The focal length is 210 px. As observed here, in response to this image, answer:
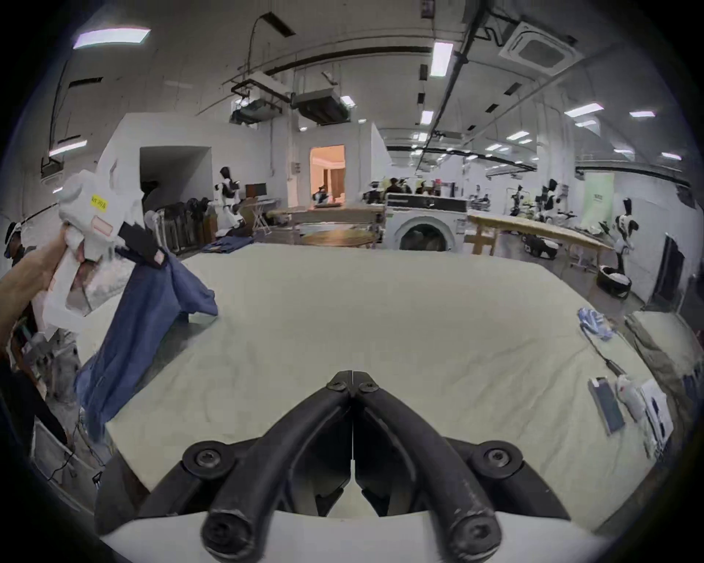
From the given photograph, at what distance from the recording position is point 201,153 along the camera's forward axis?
3.540 metres

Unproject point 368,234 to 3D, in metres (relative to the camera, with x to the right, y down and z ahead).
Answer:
(0.162, -0.456, 1.992)

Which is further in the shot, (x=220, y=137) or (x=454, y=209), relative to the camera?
(x=220, y=137)

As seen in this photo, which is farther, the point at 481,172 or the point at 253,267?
the point at 481,172

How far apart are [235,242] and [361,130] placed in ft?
19.363

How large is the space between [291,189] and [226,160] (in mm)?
2163

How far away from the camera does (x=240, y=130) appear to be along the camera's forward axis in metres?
4.104

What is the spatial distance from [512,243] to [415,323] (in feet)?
17.839

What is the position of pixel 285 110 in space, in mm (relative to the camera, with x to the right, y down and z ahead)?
(-1949, -4980, 4522)

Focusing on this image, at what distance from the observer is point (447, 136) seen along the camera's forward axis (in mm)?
6068

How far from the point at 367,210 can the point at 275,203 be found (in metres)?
5.190

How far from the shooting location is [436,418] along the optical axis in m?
0.235

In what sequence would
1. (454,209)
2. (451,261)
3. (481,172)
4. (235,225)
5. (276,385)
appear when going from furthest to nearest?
(481,172)
(235,225)
(454,209)
(451,261)
(276,385)

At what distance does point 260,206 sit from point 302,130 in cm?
313.3

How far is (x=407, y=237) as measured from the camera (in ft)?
4.718

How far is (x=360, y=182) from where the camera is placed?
579.6 cm

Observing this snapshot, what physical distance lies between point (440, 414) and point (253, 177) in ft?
20.925

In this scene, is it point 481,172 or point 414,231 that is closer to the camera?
point 414,231

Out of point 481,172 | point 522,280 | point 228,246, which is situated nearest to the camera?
point 522,280

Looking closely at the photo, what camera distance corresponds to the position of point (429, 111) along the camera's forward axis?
454.4cm

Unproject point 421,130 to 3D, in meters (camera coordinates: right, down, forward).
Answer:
(2.746, -5.940, 6.516)

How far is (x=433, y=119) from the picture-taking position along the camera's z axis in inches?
214.36

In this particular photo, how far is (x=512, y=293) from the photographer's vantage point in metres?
0.565
